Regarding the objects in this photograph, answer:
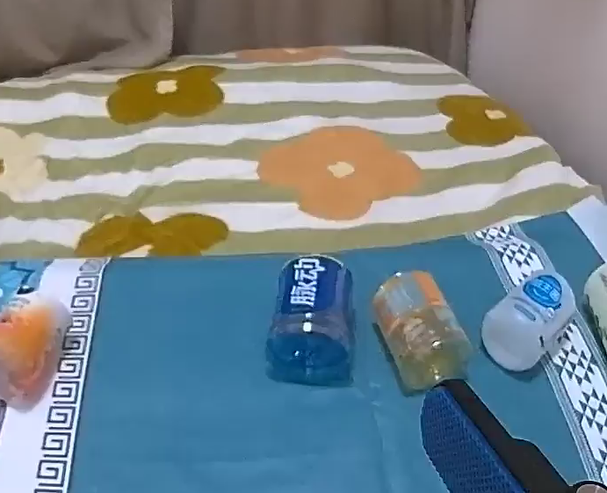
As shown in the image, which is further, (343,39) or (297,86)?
(343,39)

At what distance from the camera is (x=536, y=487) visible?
79 mm

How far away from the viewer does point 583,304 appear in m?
0.493

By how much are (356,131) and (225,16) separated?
629 mm

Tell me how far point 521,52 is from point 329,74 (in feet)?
1.732

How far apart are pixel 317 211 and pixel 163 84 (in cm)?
52.4

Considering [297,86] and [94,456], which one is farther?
[297,86]

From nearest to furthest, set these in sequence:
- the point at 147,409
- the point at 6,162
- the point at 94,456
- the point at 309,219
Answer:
the point at 94,456, the point at 147,409, the point at 309,219, the point at 6,162

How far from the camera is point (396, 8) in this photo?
151.8 centimetres

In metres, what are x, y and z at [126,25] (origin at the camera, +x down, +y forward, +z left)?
(-0.581, 1.274, 0.444)

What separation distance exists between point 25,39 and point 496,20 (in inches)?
51.17

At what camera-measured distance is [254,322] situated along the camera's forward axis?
0.465m

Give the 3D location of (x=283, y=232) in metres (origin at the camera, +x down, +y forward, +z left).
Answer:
(-0.022, 0.844, 0.031)

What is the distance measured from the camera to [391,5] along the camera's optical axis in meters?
1.513

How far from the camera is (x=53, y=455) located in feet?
1.140

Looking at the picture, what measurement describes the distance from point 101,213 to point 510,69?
1106mm

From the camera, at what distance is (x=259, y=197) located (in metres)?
0.903

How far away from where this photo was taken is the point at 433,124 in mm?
1110

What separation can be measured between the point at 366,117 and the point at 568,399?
2.646 feet

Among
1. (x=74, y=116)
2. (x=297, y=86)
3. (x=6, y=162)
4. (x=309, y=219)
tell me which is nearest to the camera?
(x=309, y=219)

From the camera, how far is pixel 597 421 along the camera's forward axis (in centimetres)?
39.3

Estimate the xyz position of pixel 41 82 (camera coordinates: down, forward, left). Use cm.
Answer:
(-41.0, 118.1, 63.6)

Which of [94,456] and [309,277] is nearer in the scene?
[94,456]
